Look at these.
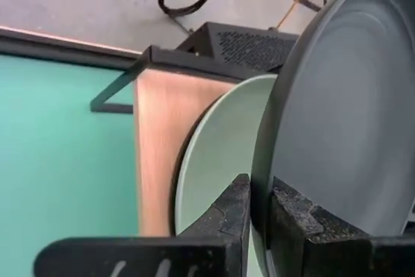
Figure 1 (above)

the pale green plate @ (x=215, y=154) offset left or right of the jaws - left by 2.5 cm
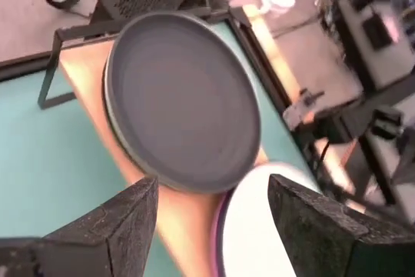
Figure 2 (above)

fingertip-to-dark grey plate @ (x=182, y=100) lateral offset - left by 2.7 cm
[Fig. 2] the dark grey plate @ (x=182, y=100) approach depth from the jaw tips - 19.6 cm
